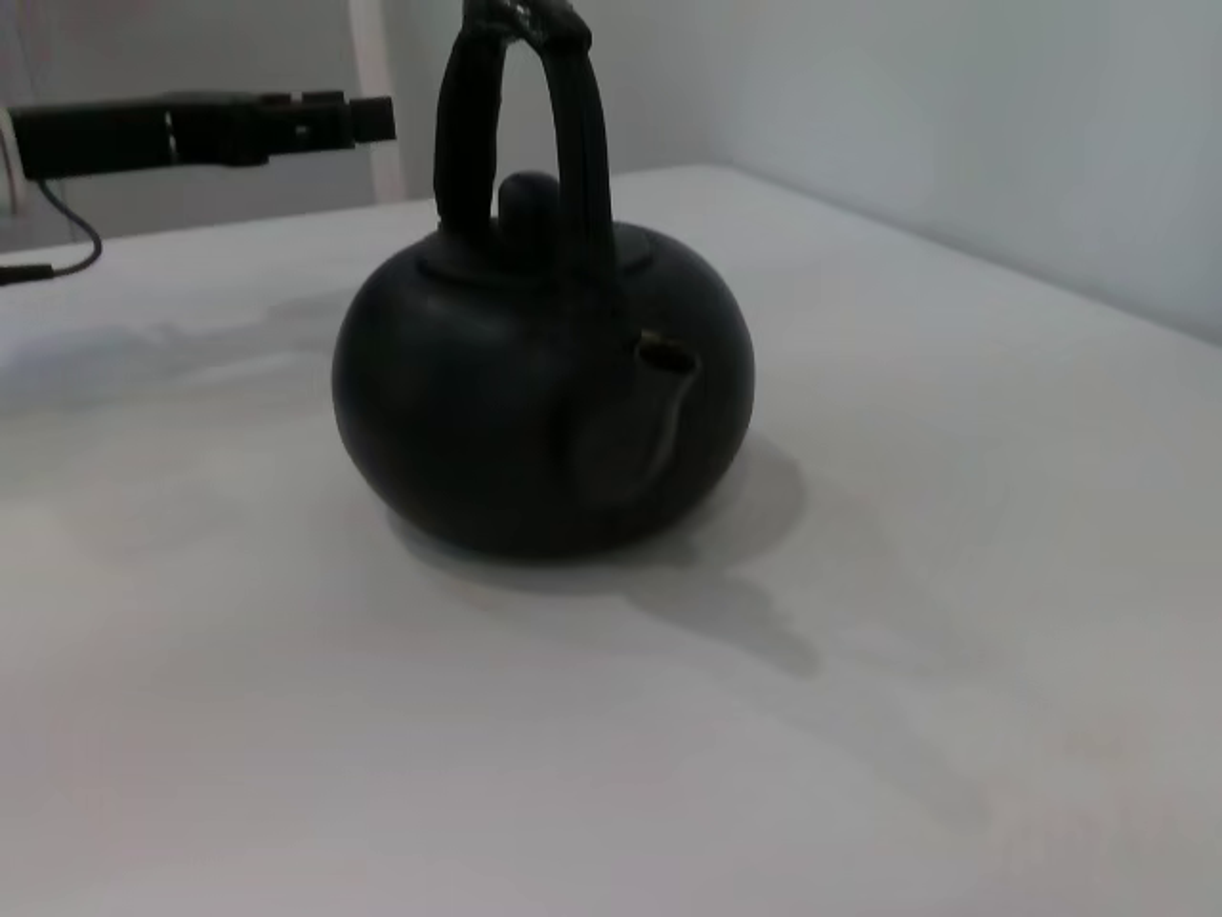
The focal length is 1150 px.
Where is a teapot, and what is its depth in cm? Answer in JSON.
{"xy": [545, 373], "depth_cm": 31.7}
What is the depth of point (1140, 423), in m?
0.441
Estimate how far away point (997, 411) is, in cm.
45.4
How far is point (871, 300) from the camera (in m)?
0.579
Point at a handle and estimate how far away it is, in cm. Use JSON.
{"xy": [455, 172], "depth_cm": 38.6}
